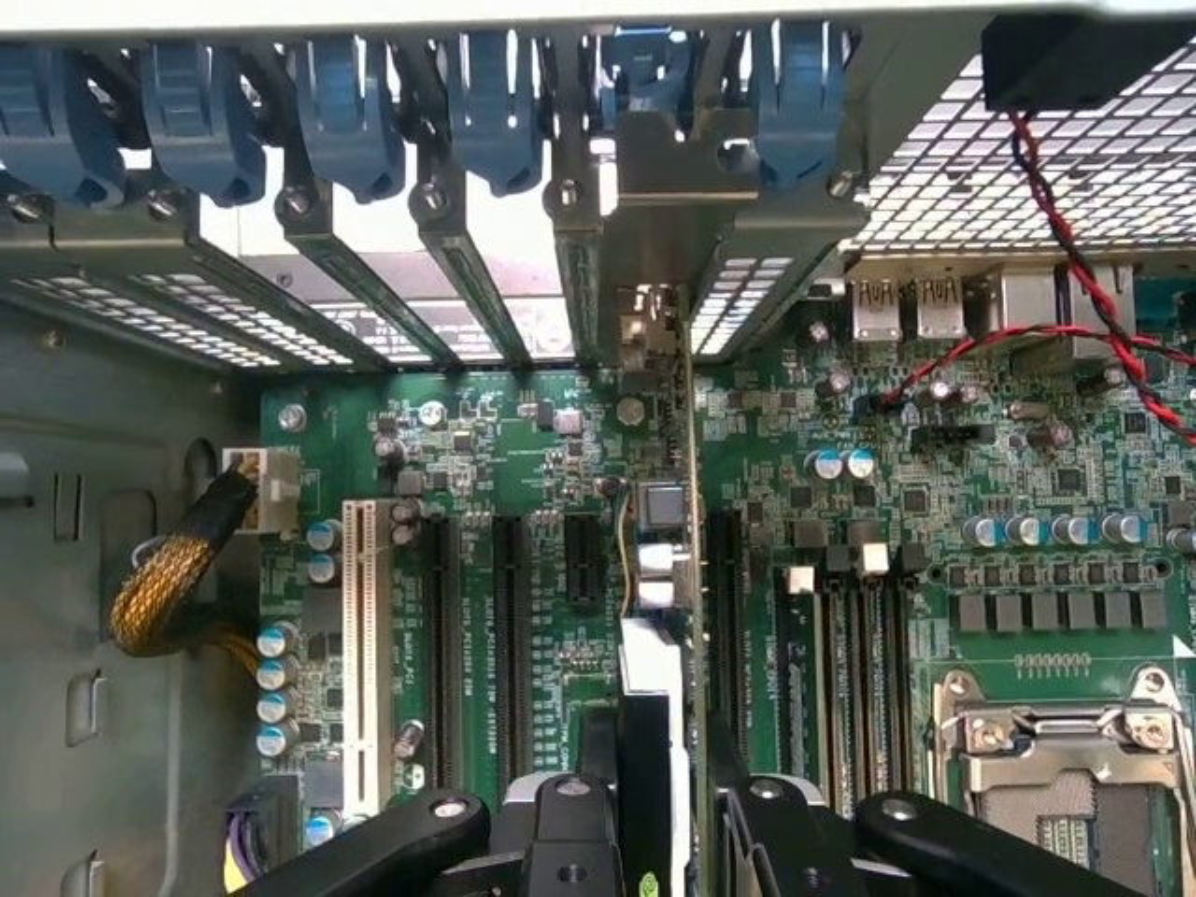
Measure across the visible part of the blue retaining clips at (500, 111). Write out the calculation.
Physical span ≈ 1.1 cm
Opposite edges: (451, 116), (537, 108)
Span in the image = √((537 - 451)² + (116 - 108)²) = 86 px
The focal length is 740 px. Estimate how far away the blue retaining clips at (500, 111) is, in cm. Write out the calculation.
Depth = focal length × physical span / span in the image = 740 × 1.1 / 86 = 9.5 cm
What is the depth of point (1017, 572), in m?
0.21
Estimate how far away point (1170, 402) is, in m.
0.22
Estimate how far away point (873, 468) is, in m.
0.22
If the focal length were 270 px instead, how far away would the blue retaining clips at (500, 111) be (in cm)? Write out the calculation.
Depth = focal length × physical span / span in the image = 270 × 1.1 / 86 = 3.5 cm
